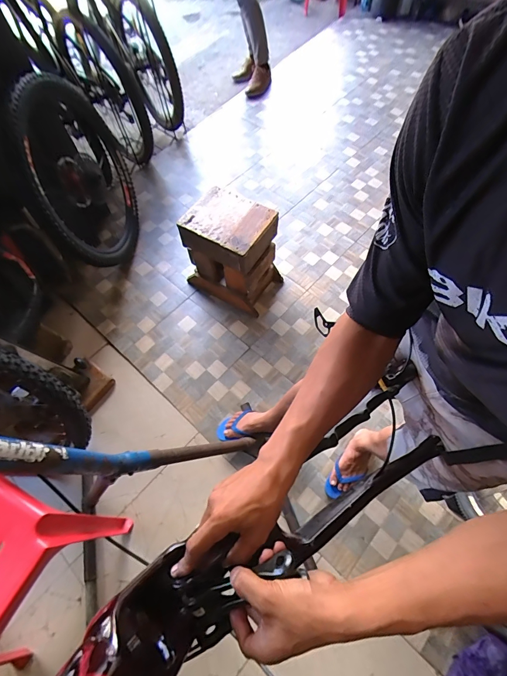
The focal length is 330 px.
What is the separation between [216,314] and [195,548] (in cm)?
122.1

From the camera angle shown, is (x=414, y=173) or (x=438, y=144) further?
(x=414, y=173)

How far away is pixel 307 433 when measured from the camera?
0.409m

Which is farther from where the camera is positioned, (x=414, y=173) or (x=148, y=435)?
(x=148, y=435)

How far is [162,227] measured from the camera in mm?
1812

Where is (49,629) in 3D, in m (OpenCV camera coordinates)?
(-0.642, 0.917, 1.047)

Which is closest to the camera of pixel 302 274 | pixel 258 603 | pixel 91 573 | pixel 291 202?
pixel 258 603

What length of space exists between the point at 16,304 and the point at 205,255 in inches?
28.87

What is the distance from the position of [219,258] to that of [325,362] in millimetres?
885

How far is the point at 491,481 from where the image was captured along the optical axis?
56.4 cm

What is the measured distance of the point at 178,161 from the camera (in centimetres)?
211.5

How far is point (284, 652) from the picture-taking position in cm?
32.1

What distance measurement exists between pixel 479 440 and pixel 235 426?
32.97 inches

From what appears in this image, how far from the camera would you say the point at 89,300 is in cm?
161.2

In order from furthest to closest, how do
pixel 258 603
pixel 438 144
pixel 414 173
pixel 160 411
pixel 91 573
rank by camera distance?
pixel 160 411
pixel 91 573
pixel 258 603
pixel 414 173
pixel 438 144

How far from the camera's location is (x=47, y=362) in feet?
3.859

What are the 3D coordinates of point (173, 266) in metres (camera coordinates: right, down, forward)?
(-0.410, -0.365, 1.704)

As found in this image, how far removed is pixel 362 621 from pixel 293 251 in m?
1.565

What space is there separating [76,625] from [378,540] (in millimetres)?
1009

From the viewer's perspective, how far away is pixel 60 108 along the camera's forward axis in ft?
5.419

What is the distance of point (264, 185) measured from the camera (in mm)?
1961

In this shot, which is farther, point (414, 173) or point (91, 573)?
point (91, 573)

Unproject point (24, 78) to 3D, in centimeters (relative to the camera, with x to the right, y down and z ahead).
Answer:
(-83.7, -94.9, 121.8)
